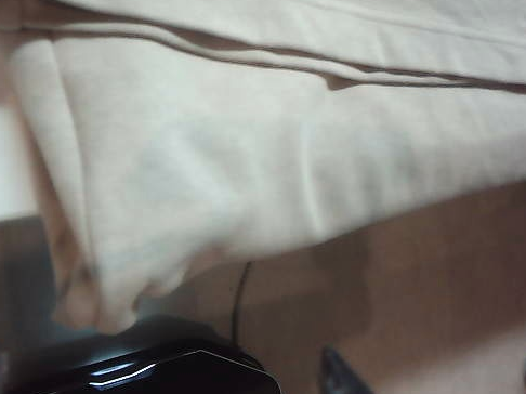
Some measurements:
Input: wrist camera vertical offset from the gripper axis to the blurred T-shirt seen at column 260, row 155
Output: 0.2 in up.
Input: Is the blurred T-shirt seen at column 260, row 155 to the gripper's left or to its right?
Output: Right.
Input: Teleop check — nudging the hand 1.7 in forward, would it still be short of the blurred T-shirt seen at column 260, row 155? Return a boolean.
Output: True
